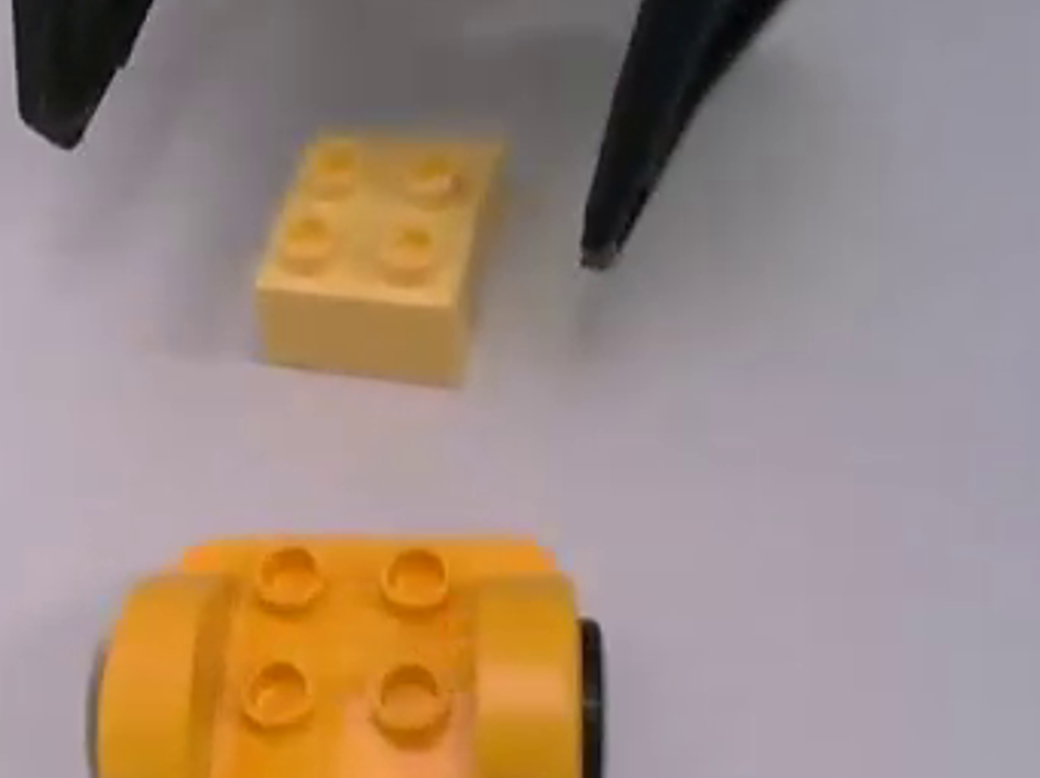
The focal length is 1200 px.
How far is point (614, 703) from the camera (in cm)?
16.3
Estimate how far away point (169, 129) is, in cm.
23.5
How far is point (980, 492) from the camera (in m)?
0.172
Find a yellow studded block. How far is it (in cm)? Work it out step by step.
Location: (382, 227)
Endpoints: (352, 373), (392, 141)
Apparent size = √((392 - 352)² + (373 - 141)²) = 235 px
Physical size ≈ 3.8 cm
Depth = focal length × physical size / apparent size = 1200 × 3.8 / 235 = 19.4 cm
